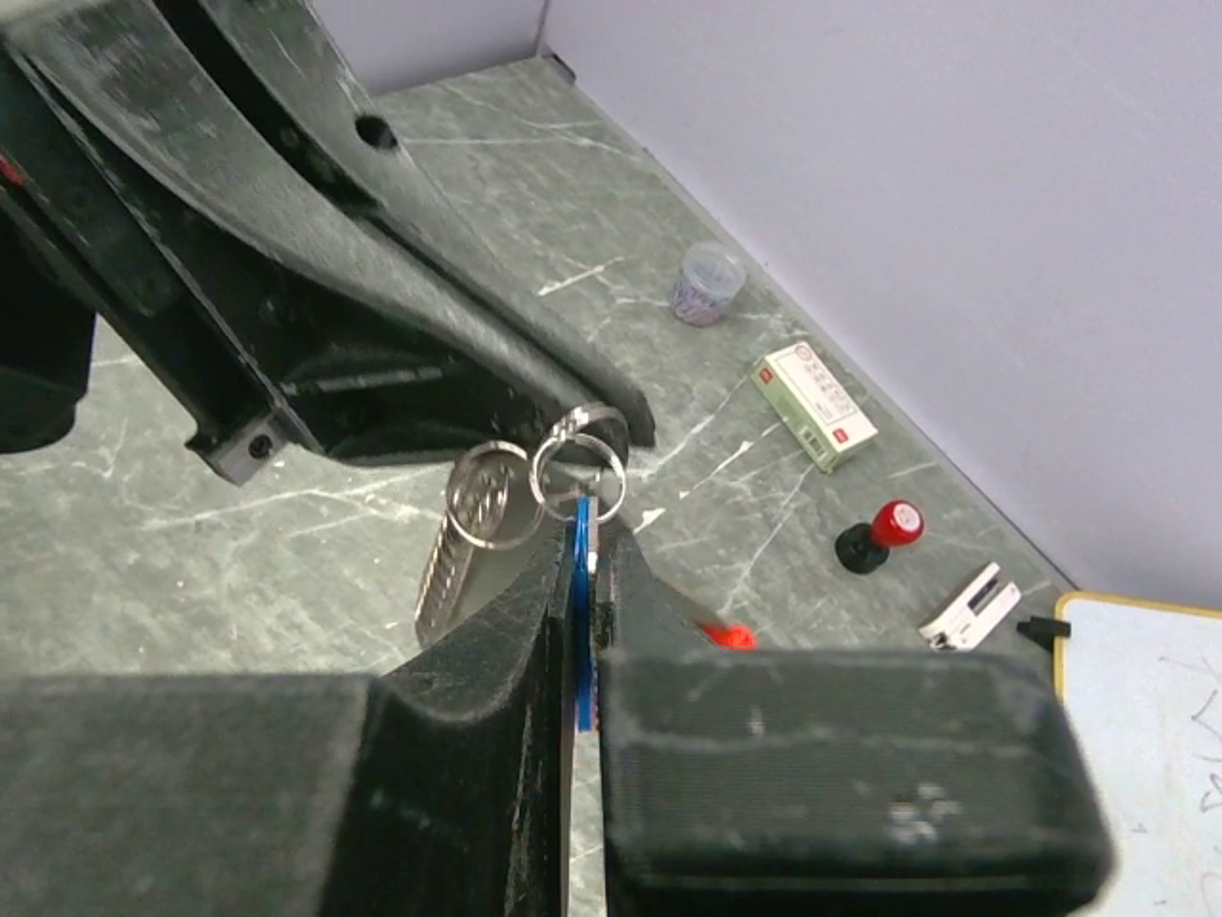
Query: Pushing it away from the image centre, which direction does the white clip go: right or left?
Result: right
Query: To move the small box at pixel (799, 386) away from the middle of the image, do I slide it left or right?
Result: right
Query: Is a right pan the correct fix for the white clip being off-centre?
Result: yes
